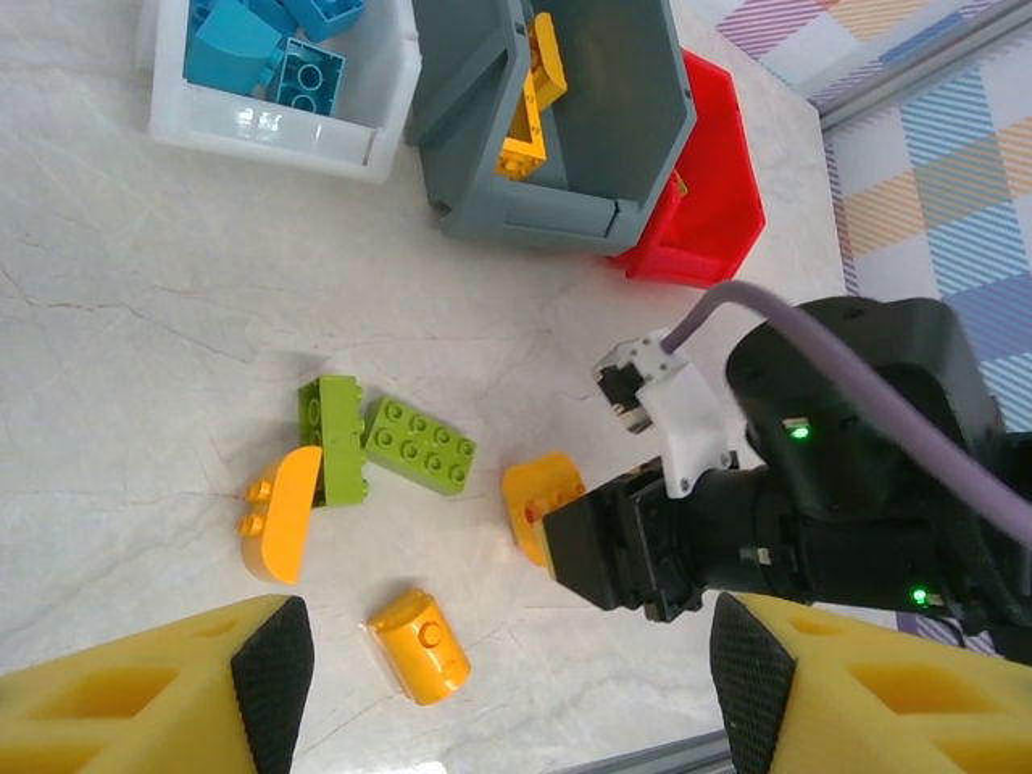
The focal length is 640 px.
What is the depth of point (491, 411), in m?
0.403
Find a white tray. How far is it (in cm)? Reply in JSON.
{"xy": [266, 142], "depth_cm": 31.3}
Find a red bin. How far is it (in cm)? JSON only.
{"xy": [718, 210], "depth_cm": 53.7}
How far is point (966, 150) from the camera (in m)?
0.746
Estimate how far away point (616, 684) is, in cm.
41.8
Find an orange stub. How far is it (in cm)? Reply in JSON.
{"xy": [420, 645], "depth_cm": 31.2}
